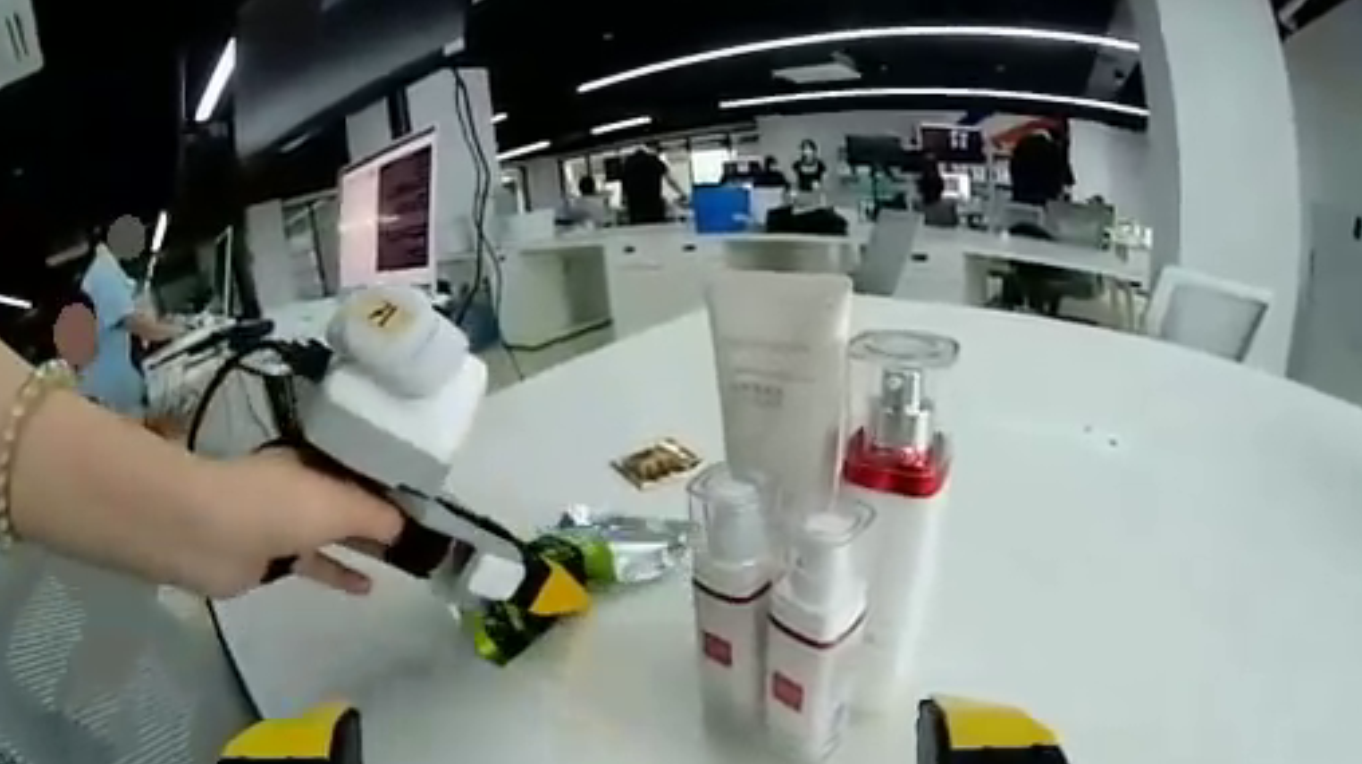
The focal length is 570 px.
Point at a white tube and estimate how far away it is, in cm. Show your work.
Location: (781, 325)
Opposite edges: (778, 274), (778, 513)
Size in the image = 513 − 274 = 239 px
Real size ≈ 8.7 cm
Depth = focal length × real size / size in the image = 570 × 8.7 / 239 = 20.7 cm
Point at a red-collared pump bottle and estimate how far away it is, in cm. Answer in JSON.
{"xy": [899, 440], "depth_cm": 17.9}
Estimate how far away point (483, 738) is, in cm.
24.7
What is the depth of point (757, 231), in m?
2.67
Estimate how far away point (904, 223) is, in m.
1.89
